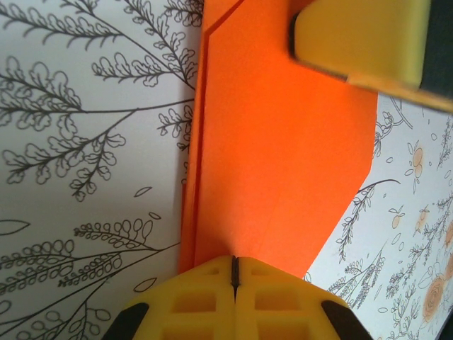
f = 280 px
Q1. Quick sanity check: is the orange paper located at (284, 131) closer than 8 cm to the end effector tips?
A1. yes

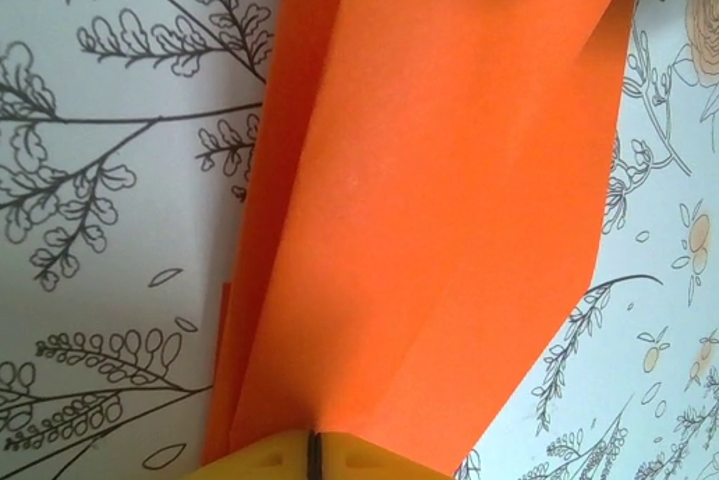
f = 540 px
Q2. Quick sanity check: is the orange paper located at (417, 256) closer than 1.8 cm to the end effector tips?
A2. no

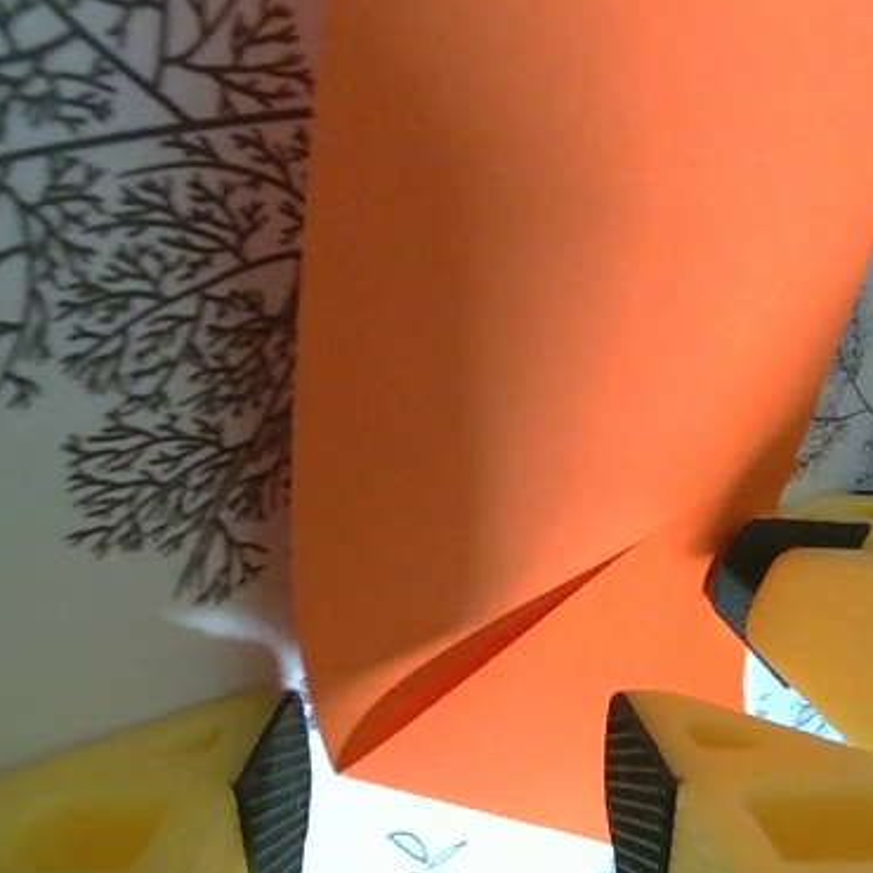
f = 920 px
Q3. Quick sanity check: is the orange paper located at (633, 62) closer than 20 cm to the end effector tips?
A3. yes

